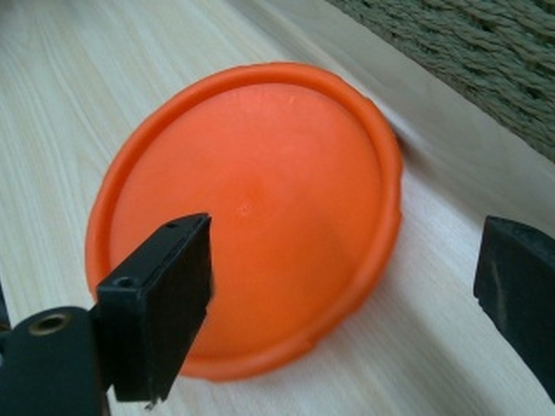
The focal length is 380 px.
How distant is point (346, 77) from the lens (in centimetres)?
20.0

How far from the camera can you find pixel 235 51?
23.6 cm

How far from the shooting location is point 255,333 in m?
0.152

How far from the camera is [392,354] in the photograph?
14.0cm

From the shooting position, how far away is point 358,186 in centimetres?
16.3

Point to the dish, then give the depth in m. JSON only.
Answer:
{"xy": [255, 208], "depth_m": 0.179}

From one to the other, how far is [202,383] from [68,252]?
0.364 ft

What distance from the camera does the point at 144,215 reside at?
19.1 centimetres

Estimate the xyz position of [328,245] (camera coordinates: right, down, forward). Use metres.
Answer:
(0.022, 0.016, 0.159)

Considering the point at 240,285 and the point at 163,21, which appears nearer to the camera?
the point at 240,285

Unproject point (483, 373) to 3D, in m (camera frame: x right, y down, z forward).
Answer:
(0.073, 0.059, 0.128)

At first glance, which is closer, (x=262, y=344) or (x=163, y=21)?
(x=262, y=344)

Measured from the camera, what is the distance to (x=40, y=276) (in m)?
0.215

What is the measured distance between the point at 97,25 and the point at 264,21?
14.5 centimetres

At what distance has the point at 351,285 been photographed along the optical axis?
0.139 m

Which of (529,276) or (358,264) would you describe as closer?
(529,276)

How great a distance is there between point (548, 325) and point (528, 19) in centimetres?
10.1

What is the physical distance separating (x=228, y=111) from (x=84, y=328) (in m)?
0.154
